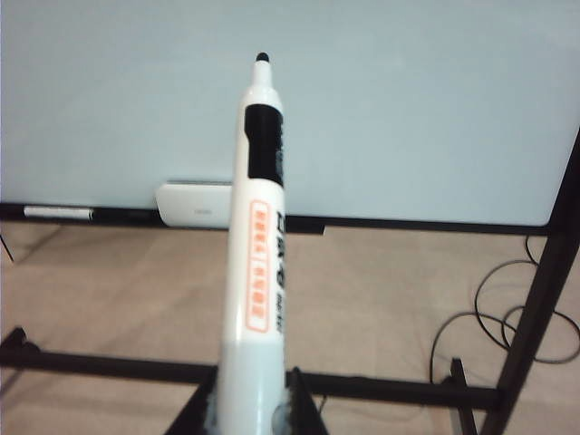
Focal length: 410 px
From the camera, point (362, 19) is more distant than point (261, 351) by 333mm.
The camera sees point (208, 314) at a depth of 1376mm.
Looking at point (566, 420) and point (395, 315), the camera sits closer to point (566, 420).
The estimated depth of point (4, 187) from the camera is 603mm.
